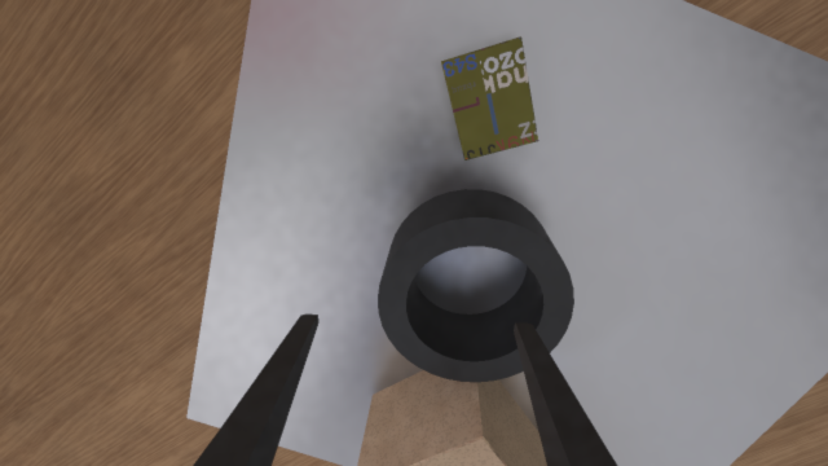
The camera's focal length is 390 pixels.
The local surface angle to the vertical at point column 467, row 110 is 90 degrees.
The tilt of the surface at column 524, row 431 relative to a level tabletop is 90 degrees.
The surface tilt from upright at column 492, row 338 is 0 degrees.
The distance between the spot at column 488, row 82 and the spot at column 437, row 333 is 151 mm.
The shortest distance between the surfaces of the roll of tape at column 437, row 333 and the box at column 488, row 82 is 21 mm.
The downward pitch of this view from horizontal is 66 degrees.
